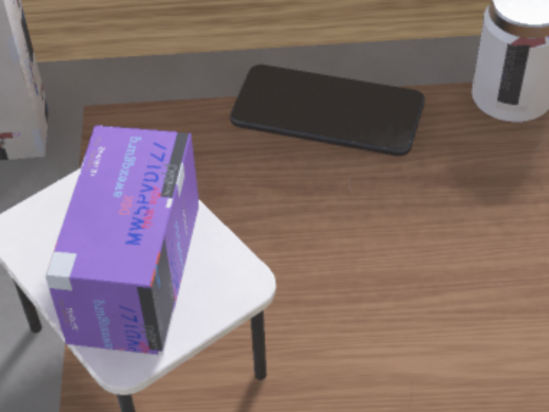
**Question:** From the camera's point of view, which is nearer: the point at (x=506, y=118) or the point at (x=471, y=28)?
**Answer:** Should be the point at (x=506, y=118).

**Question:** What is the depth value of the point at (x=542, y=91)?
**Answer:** 93.3 cm or so.

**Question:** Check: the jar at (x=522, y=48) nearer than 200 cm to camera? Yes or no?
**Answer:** Yes

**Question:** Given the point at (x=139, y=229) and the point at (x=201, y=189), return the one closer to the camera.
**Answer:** Closer: the point at (x=139, y=229)

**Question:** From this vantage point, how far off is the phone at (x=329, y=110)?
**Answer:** The phone at (x=329, y=110) sits about 96.6 cm away.

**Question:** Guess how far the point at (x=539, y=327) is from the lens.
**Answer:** Somewhere near 82.5 cm.

